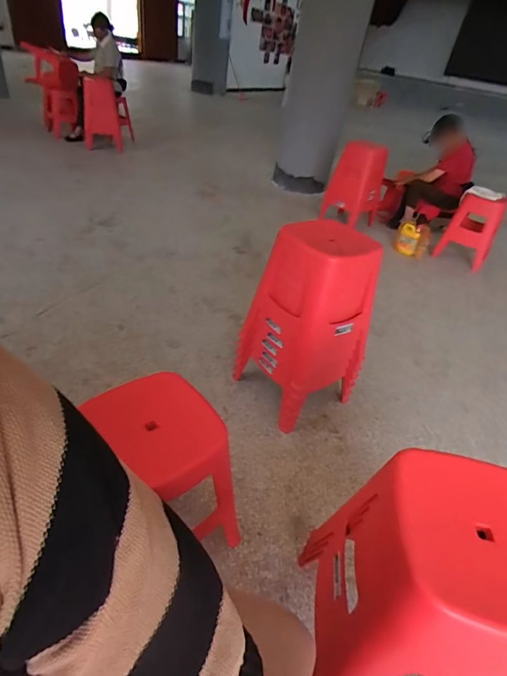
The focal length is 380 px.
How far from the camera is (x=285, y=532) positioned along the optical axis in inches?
45.62

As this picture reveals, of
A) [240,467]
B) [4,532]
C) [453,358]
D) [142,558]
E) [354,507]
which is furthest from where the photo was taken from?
[453,358]

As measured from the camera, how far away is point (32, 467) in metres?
0.17

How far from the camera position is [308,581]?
41.38 inches

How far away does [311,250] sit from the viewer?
1.19m

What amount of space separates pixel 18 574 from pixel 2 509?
0.03 metres

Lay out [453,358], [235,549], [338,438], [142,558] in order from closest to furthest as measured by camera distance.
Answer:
1. [142,558]
2. [235,549]
3. [338,438]
4. [453,358]

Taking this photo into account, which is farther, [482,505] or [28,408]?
[482,505]

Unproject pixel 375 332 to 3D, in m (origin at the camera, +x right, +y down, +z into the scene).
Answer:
(0.627, -0.028, 1.971)

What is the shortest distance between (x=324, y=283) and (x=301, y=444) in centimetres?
61.3

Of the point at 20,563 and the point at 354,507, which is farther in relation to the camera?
the point at 354,507

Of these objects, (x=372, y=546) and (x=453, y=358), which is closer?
(x=372, y=546)

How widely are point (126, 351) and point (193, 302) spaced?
45.4 centimetres

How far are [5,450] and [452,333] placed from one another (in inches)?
93.33

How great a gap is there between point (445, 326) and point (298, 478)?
1440 millimetres

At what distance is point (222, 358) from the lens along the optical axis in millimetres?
1744

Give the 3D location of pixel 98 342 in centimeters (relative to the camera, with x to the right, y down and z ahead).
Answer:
(-73.8, 2.0, 182.5)

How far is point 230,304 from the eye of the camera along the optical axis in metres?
2.13

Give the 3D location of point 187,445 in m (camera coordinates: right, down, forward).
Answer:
(-0.143, 0.233, 0.831)

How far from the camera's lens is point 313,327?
1301mm

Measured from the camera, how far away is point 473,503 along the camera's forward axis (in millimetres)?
643

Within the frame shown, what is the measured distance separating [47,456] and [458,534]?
0.66 meters

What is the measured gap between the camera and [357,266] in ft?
3.86
